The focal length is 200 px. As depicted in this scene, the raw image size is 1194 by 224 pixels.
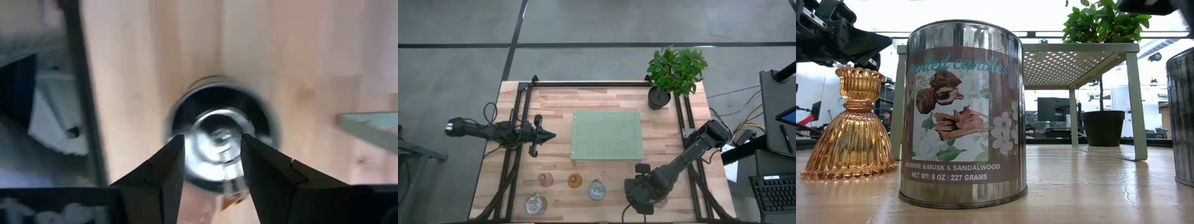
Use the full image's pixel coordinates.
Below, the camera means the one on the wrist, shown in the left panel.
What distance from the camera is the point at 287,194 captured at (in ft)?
0.203

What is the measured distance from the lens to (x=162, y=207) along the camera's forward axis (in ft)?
0.201

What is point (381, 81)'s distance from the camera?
0.203 m

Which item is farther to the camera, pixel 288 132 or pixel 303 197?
pixel 288 132

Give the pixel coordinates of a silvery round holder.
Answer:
[220, 112]

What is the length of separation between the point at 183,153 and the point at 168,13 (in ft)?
0.529

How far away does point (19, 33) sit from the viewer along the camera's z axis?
0.712 feet

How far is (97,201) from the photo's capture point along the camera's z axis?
3.4 cm

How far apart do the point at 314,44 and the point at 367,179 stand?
0.168m

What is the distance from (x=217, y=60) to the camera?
0.208 meters

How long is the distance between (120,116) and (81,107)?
48 millimetres

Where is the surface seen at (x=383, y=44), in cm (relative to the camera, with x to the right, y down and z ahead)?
(18.1, -6.4, 19.5)

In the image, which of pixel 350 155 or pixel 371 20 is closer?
pixel 371 20

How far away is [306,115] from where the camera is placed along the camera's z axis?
0.217 metres

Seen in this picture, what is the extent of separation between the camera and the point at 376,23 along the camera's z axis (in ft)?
0.627

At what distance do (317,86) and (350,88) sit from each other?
33 mm

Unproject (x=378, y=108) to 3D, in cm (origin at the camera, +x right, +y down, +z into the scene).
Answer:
(19.0, -0.3, 21.1)

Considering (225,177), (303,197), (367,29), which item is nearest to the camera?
(303,197)
